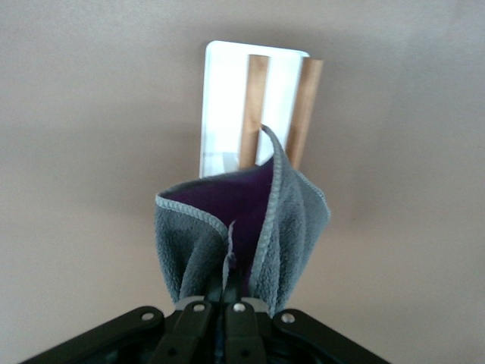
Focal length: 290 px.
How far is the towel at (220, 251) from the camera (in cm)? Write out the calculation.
Physical size ~ 16.0 cm
Endpoints: (167, 286), (317, 188)
Size in the image = sqrt((317 - 167)**2 + (286 - 188)**2) = 179 px
Depth = focal length * physical size / size in the image = 290 * 16.0 / 179 = 25.9 cm
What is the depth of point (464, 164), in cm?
38.9
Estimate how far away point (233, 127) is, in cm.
33.1
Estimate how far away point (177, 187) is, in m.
0.254
